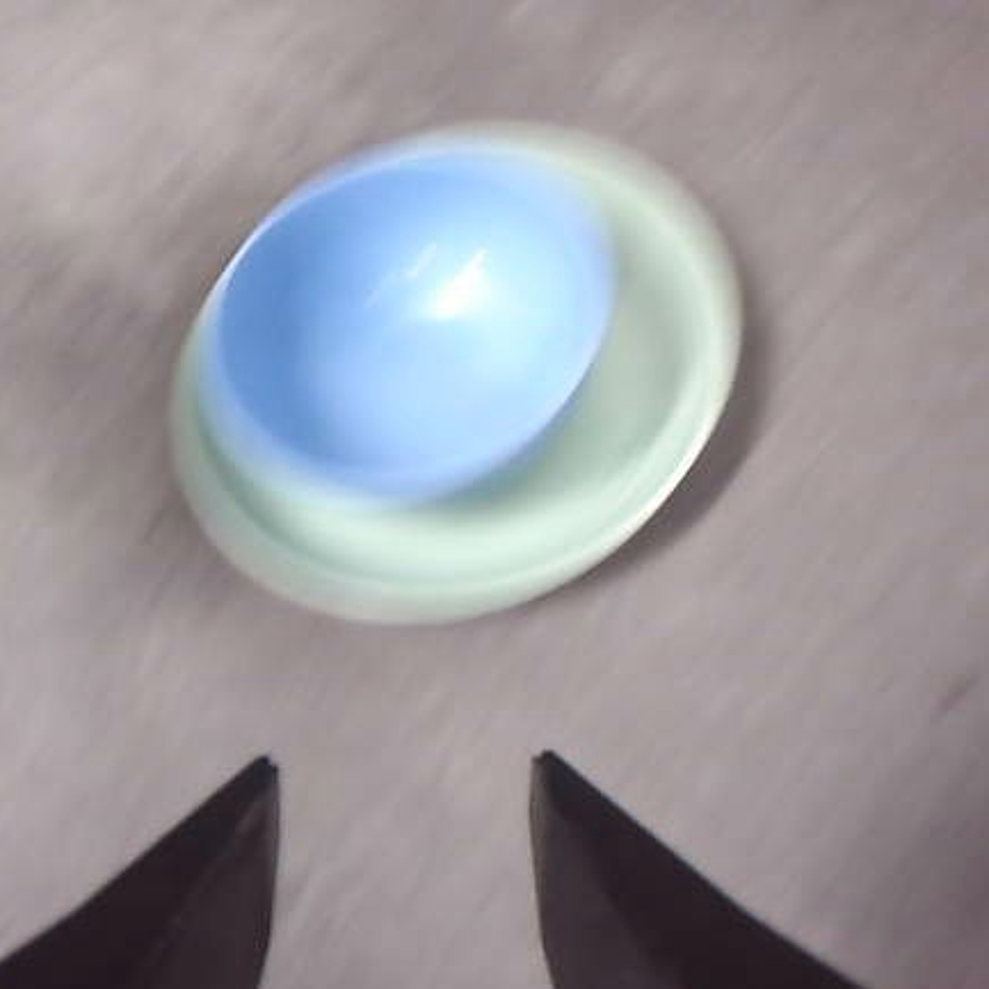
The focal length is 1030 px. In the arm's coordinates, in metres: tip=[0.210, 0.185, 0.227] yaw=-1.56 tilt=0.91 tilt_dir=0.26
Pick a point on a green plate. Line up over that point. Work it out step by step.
Green plate: pixel (480, 551)
Where the gripper would land: (610, 973)
Offset right in the image: about -0.031 m
Offset up in the image: about 0.133 m
Image right, in the arm's axes = (cos(yaw), sin(yaw)) = (cos(-1.56), sin(-1.56)) = (0.011, -1.000)
Image up, in the arm's axes = (-sin(yaw), cos(yaw)) = (1.000, 0.011)
Move = offset right * image right + offset up * image up = -0.031 * (0.011, -1.000) + 0.133 * (1.000, 0.011) = (0.133, 0.032) m
New position = tip + move = (0.210, 0.185) + (0.133, 0.032) = (0.343, 0.217) m
Distance to move = sqrt(0.133^2 + 0.032^2) = 0.137 m
Lined up already (within 0.02 m)? 0.137 >= 0.02, so no
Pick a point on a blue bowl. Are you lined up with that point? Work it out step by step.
Blue bowl: pixel (409, 318)
Where the gripper would land: (610, 973)
Offset right in the image: about -0.052 m
Offset up in the image: about 0.234 m
Image right, in the arm's axes = (cos(yaw), sin(yaw)) = (cos(-1.56), sin(-1.56)) = (0.011, -1.000)
Image up, in the arm's axes = (-sin(yaw), cos(yaw)) = (1.000, 0.011)
Move = offset right * image right + offset up * image up = -0.052 * (0.011, -1.000) + 0.234 * (1.000, 0.011) = (0.233, 0.055) m
New position = tip + move = (0.210, 0.185) + (0.233, 0.055) = (0.443, 0.240) m
Distance to move = sqrt(0.233^2 + 0.055^2) = 0.239 m
Lined up (within 0.02 m)? 0.239 >= 0.02, so no
